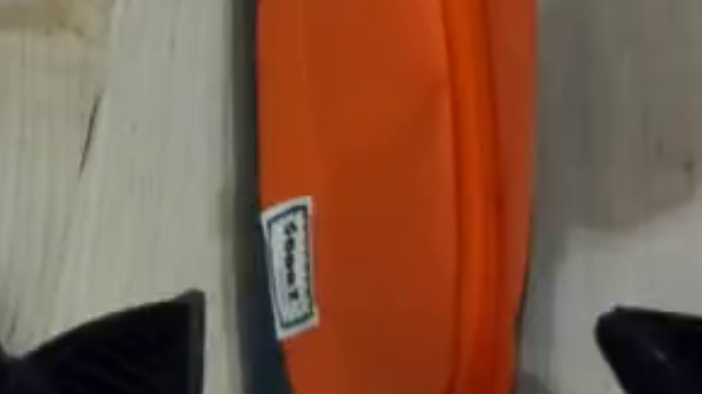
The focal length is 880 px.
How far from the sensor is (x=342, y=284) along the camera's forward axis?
22.6 cm

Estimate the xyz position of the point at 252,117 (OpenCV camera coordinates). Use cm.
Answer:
(-3.4, -2.8, 30.6)

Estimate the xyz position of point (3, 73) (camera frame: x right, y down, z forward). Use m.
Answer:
(-0.118, -0.043, 0.291)

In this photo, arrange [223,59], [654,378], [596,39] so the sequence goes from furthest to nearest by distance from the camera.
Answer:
[596,39] → [223,59] → [654,378]

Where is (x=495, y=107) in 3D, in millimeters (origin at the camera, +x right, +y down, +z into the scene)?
(33, -21, 218)

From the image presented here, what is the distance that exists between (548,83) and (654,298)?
0.084 m

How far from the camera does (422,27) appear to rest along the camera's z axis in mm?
224

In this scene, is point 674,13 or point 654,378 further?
point 674,13

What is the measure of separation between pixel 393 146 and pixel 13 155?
5.33 inches

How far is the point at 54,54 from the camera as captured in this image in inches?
11.74

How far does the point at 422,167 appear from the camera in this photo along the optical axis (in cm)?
21.3

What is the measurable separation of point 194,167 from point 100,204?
0.034 m

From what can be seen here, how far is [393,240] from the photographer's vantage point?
0.216 m

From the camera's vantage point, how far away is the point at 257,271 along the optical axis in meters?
0.286

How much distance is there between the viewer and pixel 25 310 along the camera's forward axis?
0.263 meters

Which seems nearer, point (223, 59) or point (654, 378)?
point (654, 378)

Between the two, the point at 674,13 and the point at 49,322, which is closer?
the point at 49,322

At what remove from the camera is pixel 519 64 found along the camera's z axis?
24.8 centimetres

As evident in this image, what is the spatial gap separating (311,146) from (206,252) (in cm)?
6.2

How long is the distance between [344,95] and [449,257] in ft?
0.189

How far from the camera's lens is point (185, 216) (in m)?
0.287

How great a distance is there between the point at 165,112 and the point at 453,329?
143 mm

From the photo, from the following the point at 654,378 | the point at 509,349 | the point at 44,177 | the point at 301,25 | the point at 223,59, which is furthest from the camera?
the point at 223,59
